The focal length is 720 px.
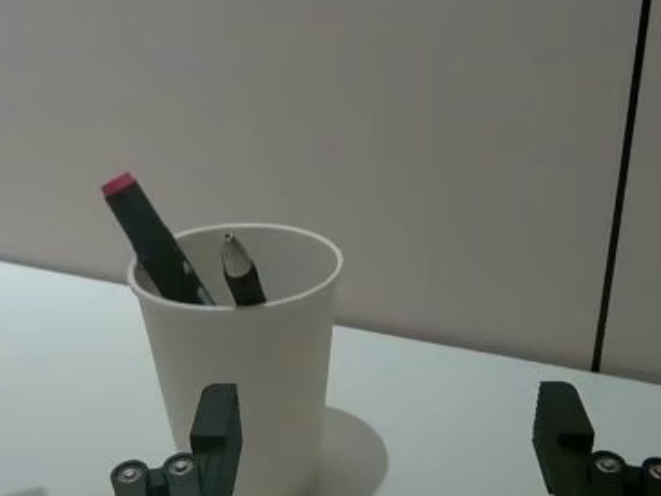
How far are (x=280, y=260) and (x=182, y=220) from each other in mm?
198

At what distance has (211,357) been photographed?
0.891ft

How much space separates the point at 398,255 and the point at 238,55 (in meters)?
0.16

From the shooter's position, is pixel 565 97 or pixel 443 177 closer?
pixel 565 97

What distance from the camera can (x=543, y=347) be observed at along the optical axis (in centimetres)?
44.3

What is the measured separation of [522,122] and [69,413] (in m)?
0.30

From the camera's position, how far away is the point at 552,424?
16.3 centimetres

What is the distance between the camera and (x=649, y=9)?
1.147 feet

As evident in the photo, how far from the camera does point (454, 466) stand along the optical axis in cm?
35.1

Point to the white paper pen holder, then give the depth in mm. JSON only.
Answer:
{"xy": [236, 360], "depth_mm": 273}

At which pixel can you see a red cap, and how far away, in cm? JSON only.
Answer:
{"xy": [120, 186], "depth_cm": 29.2}

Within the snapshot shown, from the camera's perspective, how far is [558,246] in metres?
0.41

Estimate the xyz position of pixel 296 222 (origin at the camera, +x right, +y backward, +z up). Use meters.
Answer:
(-0.022, -0.478, 0.017)

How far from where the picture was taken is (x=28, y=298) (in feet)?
1.75

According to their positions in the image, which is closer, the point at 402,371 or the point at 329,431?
the point at 329,431

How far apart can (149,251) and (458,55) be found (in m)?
0.21

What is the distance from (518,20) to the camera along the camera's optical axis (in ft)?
1.23

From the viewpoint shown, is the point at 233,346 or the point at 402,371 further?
the point at 402,371

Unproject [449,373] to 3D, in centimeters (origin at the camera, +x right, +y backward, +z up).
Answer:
(7.2, -42.9, -7.6)
